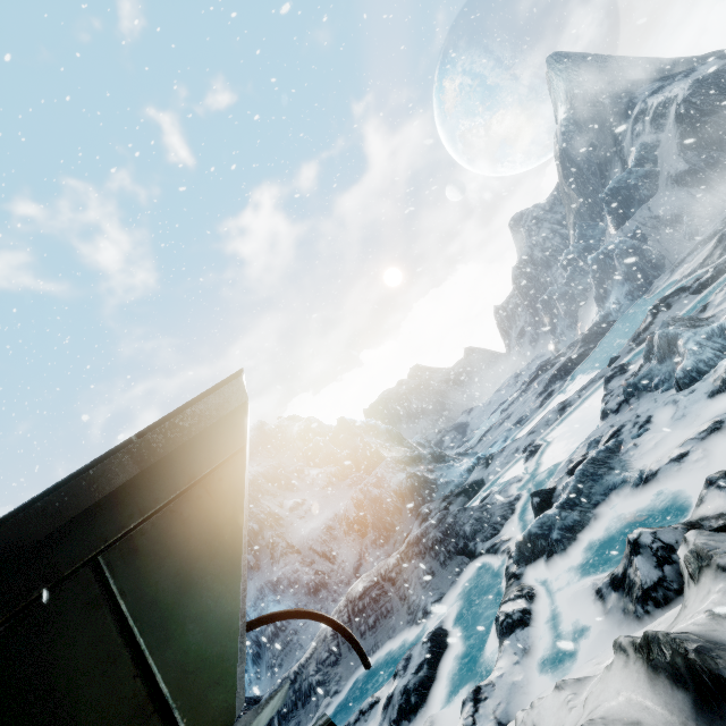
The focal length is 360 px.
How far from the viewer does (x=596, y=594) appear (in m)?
5.69

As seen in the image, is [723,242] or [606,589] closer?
[606,589]

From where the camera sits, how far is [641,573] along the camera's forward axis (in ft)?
16.0

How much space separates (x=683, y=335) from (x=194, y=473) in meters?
13.0

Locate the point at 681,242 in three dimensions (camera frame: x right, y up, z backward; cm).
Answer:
(2852, 1083, -3253)

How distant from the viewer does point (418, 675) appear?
25.1ft

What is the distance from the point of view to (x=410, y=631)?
10.9 m

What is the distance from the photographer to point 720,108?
104ft

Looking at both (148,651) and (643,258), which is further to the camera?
(643,258)

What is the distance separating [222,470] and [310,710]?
15.1m

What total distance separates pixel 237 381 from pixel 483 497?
18.2 m

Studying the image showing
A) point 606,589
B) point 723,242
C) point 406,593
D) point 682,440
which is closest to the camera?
point 606,589

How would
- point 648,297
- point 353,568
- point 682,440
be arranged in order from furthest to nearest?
point 648,297 > point 353,568 > point 682,440

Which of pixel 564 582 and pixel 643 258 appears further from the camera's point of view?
pixel 643 258

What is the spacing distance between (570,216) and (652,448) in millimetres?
62943

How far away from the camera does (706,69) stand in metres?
36.4

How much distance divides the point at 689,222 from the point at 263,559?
4796 centimetres

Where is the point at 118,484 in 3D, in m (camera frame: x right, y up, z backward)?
(-0.66, -0.33, -0.97)

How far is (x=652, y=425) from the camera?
9094 millimetres

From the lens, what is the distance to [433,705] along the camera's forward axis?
6.93 meters

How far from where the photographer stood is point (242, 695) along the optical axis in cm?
88

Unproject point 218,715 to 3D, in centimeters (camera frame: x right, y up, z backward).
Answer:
(-32, -77, -79)

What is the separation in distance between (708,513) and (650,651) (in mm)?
3298
